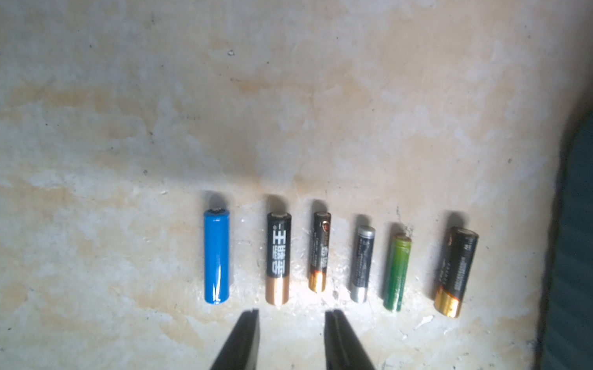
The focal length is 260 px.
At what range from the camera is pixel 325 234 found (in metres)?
0.15

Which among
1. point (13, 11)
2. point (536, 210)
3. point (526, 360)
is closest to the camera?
point (13, 11)

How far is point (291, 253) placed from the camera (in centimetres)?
15.9

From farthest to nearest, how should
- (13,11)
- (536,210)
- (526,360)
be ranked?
(526,360), (536,210), (13,11)

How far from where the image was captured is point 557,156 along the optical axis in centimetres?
15.3

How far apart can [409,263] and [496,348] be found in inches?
3.42

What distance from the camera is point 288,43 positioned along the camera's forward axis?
0.14m

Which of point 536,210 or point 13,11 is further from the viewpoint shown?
point 536,210

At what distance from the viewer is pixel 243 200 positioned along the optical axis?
0.498 ft

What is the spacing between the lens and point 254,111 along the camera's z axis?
14.2 centimetres

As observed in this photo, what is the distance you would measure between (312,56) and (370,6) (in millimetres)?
39

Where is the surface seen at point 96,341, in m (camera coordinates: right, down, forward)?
(-0.122, 0.090, 0.166)

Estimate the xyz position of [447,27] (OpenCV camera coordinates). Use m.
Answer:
(0.081, -0.080, 0.137)

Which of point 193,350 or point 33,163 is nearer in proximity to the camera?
point 33,163

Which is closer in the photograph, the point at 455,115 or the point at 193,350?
the point at 455,115

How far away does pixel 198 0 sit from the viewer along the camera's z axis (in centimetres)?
13.1

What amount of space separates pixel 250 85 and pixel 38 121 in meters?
0.11

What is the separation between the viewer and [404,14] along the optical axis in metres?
0.14

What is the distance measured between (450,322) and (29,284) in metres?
0.26

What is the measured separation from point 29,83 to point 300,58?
0.14 metres

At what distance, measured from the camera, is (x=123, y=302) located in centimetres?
16.1

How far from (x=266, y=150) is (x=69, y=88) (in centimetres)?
10.7

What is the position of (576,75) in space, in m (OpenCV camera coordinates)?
(0.159, -0.058, 0.145)
